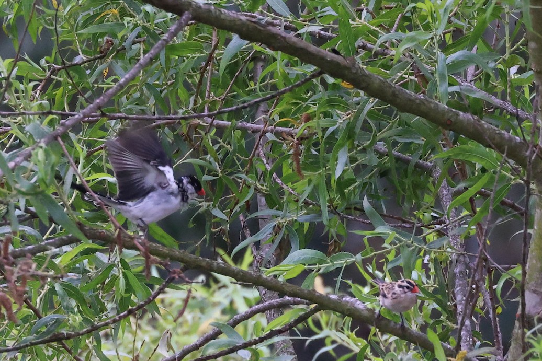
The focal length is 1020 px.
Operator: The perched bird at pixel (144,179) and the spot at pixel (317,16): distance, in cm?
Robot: 33.3
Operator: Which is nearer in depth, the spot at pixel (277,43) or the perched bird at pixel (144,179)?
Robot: spot at pixel (277,43)
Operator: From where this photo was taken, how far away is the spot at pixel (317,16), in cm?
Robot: 90.6
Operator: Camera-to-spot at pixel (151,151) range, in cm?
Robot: 106.5
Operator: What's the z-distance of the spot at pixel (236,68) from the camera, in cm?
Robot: 107.1
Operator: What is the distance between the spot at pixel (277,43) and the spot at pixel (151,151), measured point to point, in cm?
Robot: 35.9
